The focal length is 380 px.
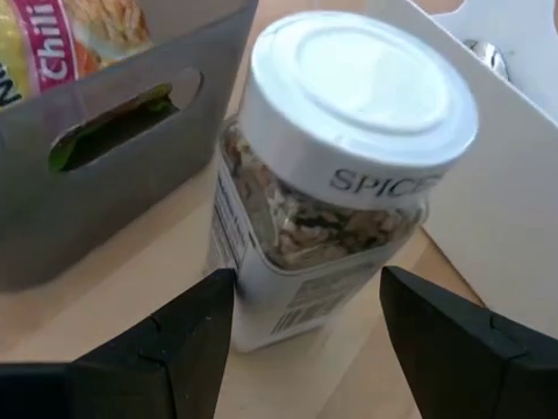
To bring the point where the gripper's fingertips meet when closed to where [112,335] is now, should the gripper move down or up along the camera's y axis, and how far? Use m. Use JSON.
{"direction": "down", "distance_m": 0.026}

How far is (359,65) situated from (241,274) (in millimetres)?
58

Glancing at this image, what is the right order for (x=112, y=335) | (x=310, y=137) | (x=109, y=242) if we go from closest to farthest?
(x=310, y=137)
(x=112, y=335)
(x=109, y=242)

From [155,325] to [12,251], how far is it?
7.9 centimetres

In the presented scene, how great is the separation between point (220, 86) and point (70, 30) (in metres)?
0.062

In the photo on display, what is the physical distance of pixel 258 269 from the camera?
9.0 cm

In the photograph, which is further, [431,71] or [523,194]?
[523,194]

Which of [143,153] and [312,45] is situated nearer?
[312,45]

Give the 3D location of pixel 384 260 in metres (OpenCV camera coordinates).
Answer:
(0.027, 0.013, 0.096)

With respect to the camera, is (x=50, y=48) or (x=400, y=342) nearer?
(x=400, y=342)

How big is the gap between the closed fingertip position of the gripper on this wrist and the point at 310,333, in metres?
0.052

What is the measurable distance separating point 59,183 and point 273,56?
80mm

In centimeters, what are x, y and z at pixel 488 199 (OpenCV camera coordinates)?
(8.7, -0.4, 15.8)

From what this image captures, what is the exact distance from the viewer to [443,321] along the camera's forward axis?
0.074 metres

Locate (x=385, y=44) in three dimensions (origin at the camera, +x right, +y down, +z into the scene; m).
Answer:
(0.021, -0.033, 0.076)

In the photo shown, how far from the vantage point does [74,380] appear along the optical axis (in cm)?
3.6

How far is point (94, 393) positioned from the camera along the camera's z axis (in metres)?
0.039

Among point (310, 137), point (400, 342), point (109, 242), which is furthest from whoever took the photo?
point (109, 242)

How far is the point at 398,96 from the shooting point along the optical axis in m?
0.067

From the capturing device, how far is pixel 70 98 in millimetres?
92

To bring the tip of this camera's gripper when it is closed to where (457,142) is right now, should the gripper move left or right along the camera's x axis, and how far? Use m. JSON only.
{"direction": "right", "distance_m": 0.024}

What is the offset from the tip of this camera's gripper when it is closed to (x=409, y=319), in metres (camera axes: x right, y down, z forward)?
(0.023, 0.005, -0.022)

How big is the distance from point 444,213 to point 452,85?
4.69 inches

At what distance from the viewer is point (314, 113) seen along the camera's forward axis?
0.063 m

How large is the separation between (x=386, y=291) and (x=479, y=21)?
23.0 cm

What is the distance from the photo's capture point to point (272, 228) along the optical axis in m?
0.080

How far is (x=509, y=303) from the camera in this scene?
0.547ft
